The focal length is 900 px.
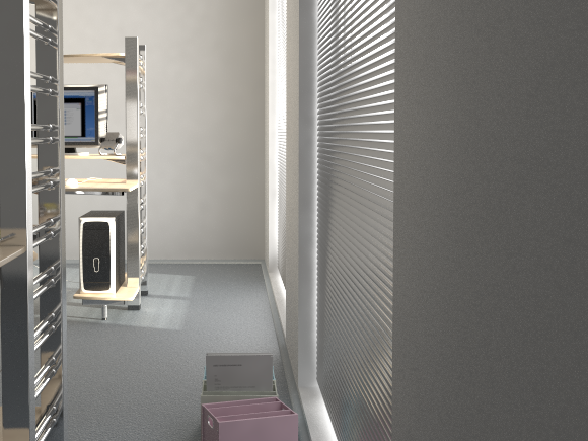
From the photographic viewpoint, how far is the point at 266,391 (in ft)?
9.57

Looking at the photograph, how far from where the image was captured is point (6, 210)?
229 centimetres

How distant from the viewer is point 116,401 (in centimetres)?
341

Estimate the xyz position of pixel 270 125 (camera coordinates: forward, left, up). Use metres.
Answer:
(6.16, 0.16, 0.65)

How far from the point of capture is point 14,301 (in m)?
2.31

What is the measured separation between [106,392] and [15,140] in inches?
60.6

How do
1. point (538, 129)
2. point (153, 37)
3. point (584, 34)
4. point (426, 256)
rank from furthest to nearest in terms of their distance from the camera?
point (153, 37)
point (426, 256)
point (538, 129)
point (584, 34)

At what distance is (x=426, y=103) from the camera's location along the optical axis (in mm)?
1169

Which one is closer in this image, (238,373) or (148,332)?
(238,373)

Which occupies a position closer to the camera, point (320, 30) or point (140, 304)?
point (320, 30)

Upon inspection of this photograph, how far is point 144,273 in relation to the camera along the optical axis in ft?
18.4

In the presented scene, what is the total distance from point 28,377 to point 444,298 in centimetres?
156

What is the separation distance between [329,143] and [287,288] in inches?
50.4

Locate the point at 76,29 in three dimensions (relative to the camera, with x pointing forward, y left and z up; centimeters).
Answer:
(678, 168, 147)

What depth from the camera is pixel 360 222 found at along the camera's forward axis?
227 cm

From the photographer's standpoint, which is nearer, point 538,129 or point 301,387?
point 538,129

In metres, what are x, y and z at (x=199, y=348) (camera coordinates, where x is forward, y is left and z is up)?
(4.28, 0.45, -0.61)

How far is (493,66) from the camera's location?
87 centimetres

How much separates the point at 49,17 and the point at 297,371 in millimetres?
1642

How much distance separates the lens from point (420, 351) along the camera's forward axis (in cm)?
122

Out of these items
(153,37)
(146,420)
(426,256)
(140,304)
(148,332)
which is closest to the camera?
(426,256)

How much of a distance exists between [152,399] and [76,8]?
4.20m

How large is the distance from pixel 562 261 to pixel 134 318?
14.4 ft
